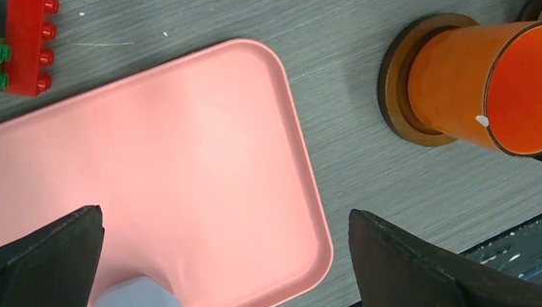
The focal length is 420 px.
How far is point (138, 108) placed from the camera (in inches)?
11.49

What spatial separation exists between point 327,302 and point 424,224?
0.118 m

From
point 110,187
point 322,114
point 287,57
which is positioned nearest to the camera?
point 110,187

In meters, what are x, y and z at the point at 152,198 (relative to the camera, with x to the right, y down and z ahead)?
(-0.091, 0.034, 0.312)

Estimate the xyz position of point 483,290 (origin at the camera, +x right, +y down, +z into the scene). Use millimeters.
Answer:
(37, 24, 77)

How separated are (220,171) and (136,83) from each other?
0.091 m

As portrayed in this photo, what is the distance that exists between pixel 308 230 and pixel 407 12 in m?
0.196

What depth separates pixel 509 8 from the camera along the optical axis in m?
0.380

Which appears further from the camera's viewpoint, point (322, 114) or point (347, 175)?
point (347, 175)

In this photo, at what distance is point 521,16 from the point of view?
383mm

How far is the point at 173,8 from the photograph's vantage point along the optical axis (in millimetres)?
286

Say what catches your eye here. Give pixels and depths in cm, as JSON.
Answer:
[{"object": "pink tray", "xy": [110, 161], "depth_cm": 29.4}, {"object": "orange cup", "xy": [500, 88], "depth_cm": 29.4}]

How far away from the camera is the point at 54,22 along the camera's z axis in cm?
26.2

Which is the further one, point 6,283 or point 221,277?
point 221,277

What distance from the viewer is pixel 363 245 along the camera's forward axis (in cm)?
13.4

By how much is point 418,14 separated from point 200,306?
0.983 feet

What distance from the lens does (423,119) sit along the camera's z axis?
35.3cm

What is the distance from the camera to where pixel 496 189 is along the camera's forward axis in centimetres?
42.9
